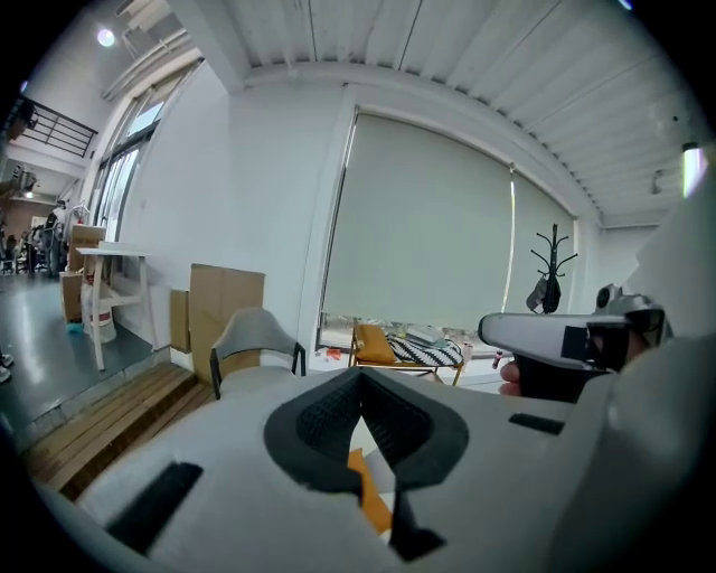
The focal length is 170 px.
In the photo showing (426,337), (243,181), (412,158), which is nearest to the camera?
(426,337)

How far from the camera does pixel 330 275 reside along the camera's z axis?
1254mm

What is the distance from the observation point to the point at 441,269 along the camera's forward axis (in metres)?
1.293

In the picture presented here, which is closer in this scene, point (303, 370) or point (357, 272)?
point (303, 370)

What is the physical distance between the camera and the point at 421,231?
1.251 m

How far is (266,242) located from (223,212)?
1.457ft

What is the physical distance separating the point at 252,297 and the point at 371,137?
5.147 ft

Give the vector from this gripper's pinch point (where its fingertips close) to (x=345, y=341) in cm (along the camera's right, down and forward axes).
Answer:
(-12.1, 43.1, 131.7)

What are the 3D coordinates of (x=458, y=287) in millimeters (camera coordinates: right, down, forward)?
(853, 6, 1318)

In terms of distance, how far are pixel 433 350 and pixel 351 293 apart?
2.287ft

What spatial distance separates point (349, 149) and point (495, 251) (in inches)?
61.65

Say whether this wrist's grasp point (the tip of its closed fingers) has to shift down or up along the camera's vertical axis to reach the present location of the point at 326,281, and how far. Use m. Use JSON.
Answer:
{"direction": "up", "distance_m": 0.090}

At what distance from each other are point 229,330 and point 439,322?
1528 mm

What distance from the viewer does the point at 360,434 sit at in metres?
0.658

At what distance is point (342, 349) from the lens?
1.379m

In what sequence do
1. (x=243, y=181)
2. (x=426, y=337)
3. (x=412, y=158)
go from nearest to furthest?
(x=426, y=337) < (x=243, y=181) < (x=412, y=158)

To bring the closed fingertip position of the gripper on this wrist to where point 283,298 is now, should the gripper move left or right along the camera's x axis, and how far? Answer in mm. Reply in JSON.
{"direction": "left", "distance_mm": 496}

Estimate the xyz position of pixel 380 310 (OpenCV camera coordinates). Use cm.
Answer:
(17.8, 18.9, 130.1)

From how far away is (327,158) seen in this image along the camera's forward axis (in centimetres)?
96.6

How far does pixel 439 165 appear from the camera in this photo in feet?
3.923

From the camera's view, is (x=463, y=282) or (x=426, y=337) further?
(x=463, y=282)

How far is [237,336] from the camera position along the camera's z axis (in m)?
0.877

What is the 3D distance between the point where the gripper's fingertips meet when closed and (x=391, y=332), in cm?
98.7

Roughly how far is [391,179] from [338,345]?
1.434 m

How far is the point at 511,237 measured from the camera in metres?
1.306

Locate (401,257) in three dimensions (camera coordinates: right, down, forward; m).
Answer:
(0.331, -0.219, 1.266)

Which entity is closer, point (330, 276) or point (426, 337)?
point (426, 337)
